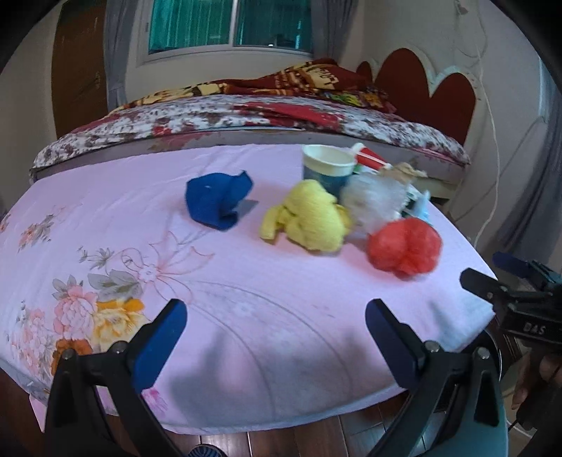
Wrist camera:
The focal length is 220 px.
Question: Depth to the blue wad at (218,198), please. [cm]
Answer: Somewhere near 23.9 cm.

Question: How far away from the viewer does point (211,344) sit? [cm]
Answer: The depth is 15.3 cm.

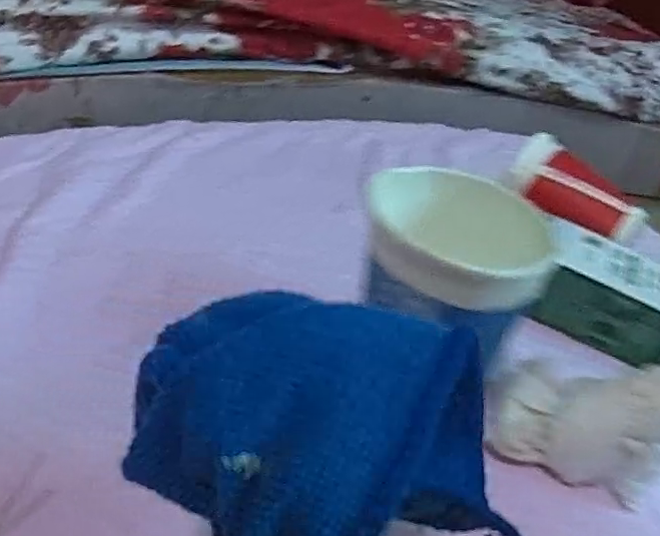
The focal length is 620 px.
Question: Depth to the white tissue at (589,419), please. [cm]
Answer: Somewhere near 21.3 cm.

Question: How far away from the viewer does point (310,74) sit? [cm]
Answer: The depth is 52.6 cm.

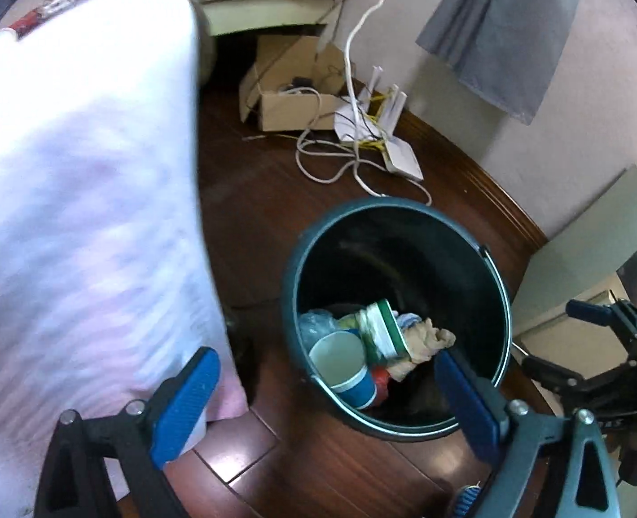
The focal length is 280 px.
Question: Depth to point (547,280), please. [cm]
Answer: Somewhere near 45.9 cm.

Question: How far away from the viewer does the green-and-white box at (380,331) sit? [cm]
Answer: The depth is 33.4 cm.

